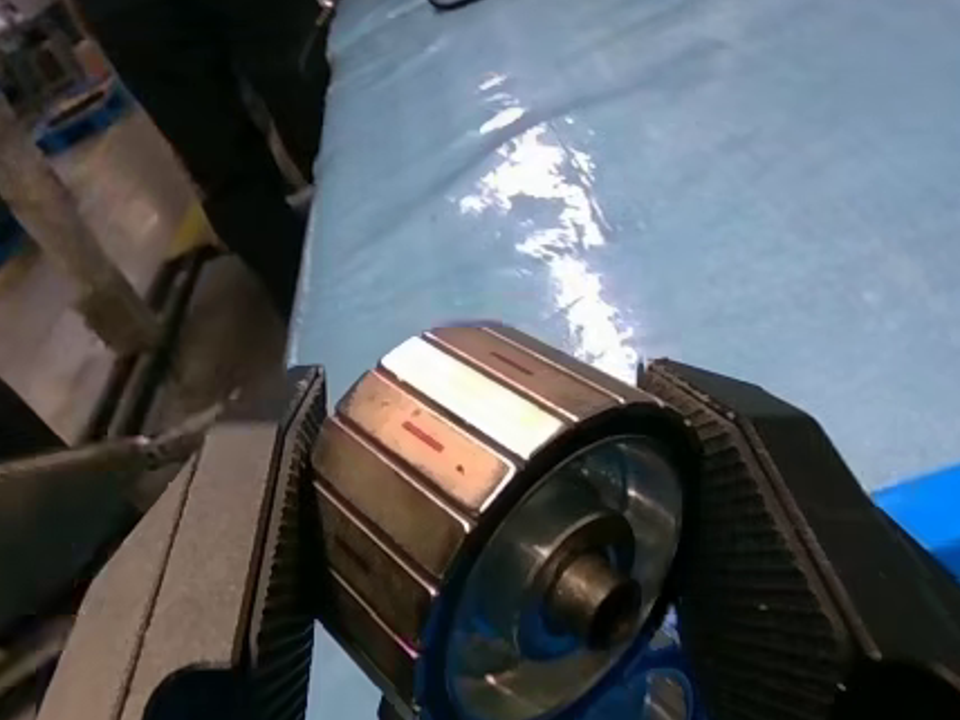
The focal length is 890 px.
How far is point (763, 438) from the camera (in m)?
0.076
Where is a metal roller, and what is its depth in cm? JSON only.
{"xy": [501, 483], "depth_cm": 7.1}
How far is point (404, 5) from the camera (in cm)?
79.5
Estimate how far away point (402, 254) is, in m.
0.407
